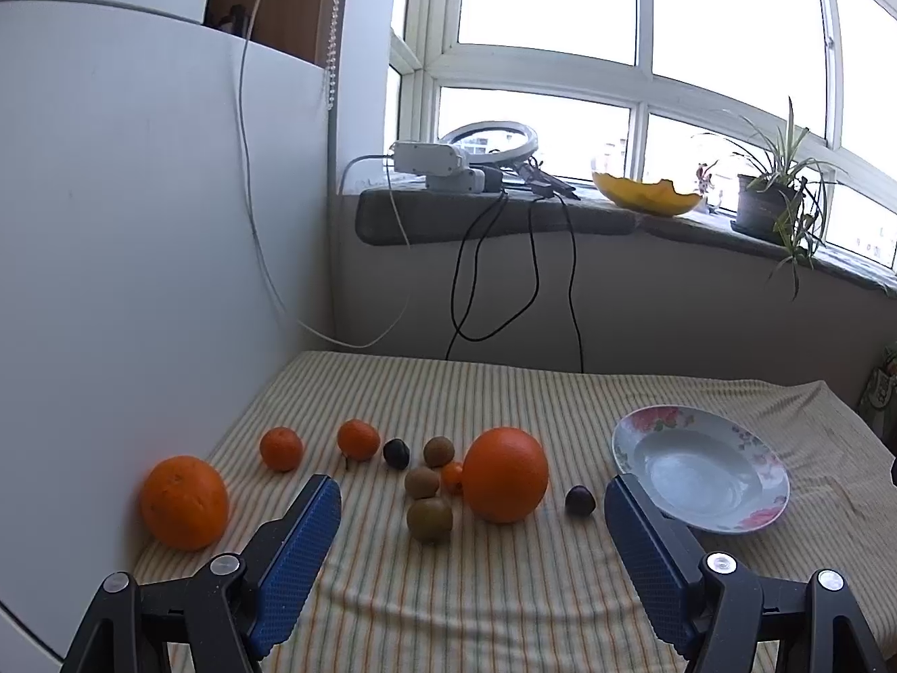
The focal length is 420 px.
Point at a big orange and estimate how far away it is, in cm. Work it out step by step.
Location: (505, 467)
Edges: (504, 427), (504, 523)
Apparent span = 523 - 427 = 96 px
Physical span ≈ 7.0 cm
Distance from the camera = focal length * physical span / apparent span = 420 * 7.0 / 96 = 30.6 cm
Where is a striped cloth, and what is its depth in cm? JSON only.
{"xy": [501, 659], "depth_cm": 19.6}
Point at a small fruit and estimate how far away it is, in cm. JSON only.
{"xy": [279, 445], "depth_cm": 32.0}
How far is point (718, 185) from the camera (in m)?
1.122
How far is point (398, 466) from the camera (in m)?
0.341
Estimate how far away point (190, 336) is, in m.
0.298
